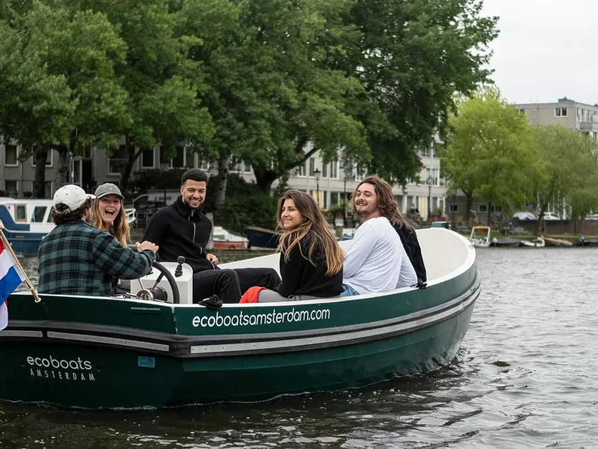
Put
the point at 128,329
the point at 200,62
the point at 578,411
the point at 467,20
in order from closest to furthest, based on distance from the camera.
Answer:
the point at 128,329
the point at 578,411
the point at 200,62
the point at 467,20

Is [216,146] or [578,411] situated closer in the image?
[578,411]

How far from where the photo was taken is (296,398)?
996 cm

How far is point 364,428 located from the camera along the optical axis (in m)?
9.16

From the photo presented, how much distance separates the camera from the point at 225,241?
46.8 m

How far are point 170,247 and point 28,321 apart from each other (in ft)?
7.05

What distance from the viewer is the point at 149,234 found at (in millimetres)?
10518

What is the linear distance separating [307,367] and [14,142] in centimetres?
5298

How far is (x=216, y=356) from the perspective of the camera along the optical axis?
8892 mm

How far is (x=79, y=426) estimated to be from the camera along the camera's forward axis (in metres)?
8.74

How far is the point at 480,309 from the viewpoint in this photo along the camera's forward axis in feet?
69.1

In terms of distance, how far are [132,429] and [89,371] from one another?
2.03 ft

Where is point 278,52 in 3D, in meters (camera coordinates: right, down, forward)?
(-0.93, -7.69, 47.16)

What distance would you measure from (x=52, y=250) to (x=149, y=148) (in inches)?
1349

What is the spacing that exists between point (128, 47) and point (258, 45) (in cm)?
699

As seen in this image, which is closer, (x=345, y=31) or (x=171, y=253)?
(x=171, y=253)

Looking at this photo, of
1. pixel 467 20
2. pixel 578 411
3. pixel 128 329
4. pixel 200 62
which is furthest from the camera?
pixel 467 20

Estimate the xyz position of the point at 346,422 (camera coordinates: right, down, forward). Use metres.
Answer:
(0.42, 1.76, 9.36)

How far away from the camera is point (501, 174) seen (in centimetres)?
7366

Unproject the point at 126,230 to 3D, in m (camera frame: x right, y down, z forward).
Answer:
(-1.63, 0.06, 9.94)

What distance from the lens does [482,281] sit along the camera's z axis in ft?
99.6

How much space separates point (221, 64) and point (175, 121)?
14.1ft

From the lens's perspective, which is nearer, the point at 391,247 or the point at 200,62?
the point at 391,247
